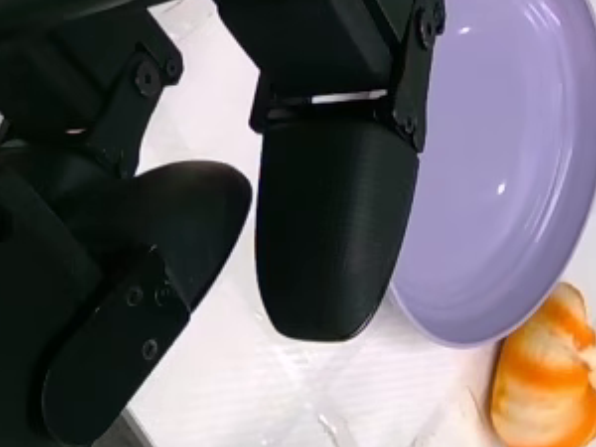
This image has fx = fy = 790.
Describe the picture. A black robotic gripper is held over a white surface, with a light purple dish and an orange and cream-coloured item that looks like bread to the right.
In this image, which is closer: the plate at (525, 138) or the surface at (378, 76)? the surface at (378, 76)
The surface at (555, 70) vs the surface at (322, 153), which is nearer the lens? the surface at (322, 153)
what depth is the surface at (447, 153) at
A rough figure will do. 394 mm
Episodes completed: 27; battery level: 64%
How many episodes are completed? 27 episodes
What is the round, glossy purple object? It looks like a plate or shallow bowl.
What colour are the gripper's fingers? The gripper's fingers are black.
